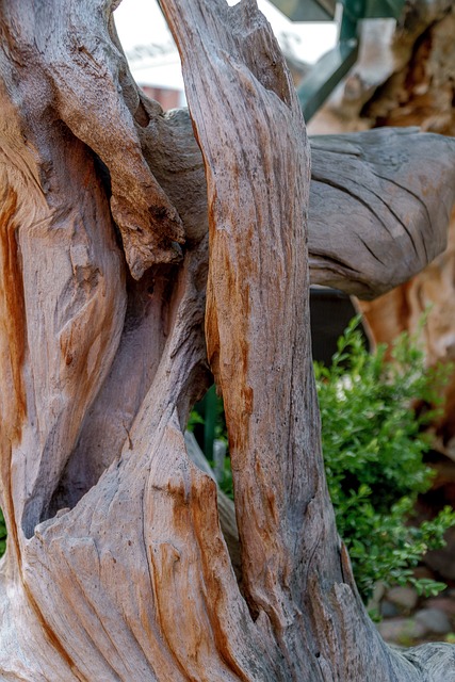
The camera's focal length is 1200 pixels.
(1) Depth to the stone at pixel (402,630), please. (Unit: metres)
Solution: In this image, the depth of the stone at pixel (402,630) is roughly 2.741 m.
